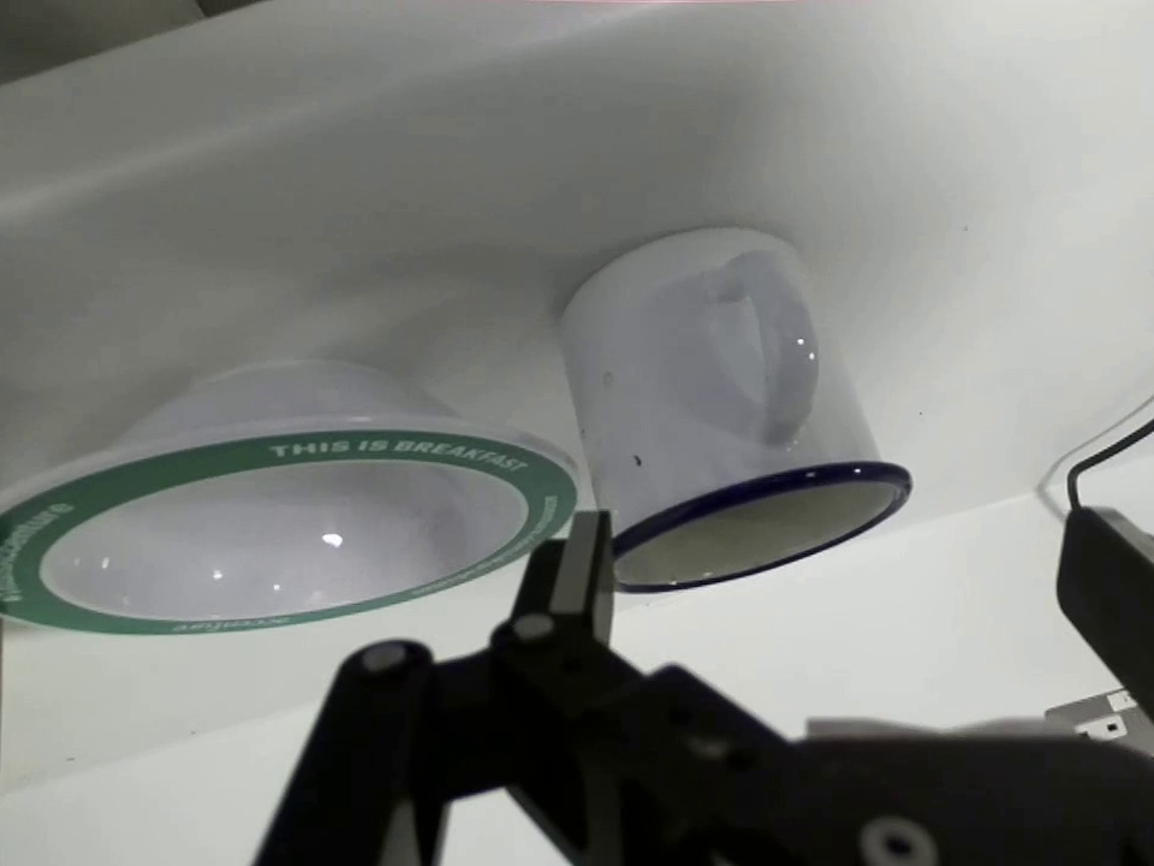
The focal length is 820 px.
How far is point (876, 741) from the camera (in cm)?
8.5
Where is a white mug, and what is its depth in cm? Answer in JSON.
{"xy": [744, 479], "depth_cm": 19.5}
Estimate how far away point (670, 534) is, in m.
0.20
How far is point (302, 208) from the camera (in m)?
0.18
